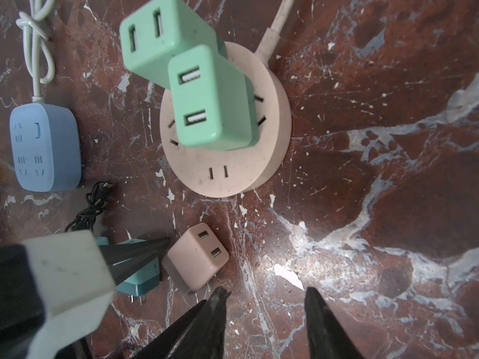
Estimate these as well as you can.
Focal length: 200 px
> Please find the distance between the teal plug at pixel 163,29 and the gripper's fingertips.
Distance is 12.7 centimeters.
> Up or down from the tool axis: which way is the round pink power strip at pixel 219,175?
It's up.
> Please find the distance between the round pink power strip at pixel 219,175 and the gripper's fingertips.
Distance is 8.0 centimeters.
